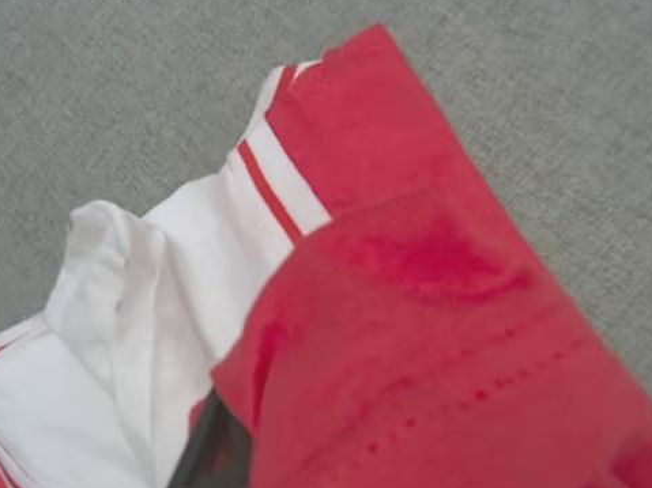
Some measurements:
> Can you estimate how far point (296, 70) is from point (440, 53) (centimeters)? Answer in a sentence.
Point (440, 53) and point (296, 70) are 4.1 cm apart.
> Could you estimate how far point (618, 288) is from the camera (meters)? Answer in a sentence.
Point (618, 288) lies at roughly 0.165 m from the camera.
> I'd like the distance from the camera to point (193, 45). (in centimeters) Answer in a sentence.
Point (193, 45) has a depth from the camera of 23.9 cm.
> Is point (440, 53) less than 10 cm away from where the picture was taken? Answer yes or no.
no
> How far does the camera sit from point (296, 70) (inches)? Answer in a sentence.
Looking through the camera, point (296, 70) is about 8.0 in away.
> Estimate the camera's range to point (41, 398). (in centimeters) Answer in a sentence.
Measured from the camera, point (41, 398) is 17.6 cm away.
